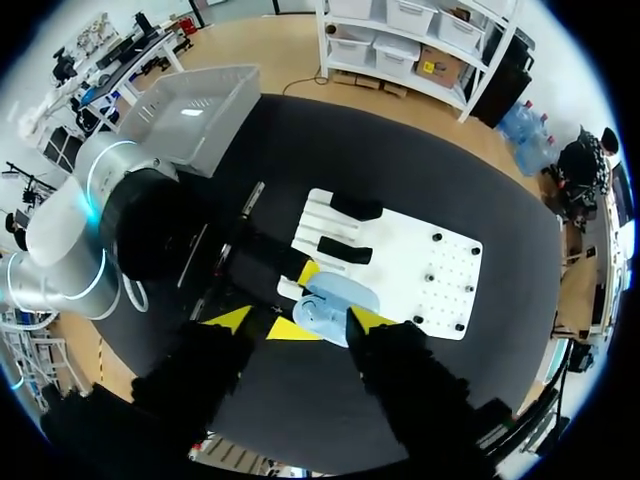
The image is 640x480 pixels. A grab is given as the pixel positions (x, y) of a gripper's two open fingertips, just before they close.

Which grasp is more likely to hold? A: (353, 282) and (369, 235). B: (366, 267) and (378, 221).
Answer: A

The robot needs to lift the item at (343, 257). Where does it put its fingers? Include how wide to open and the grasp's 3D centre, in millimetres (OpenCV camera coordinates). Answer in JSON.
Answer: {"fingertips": [[353, 274], [363, 241]], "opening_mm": 45, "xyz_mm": [66, 31, 266]}

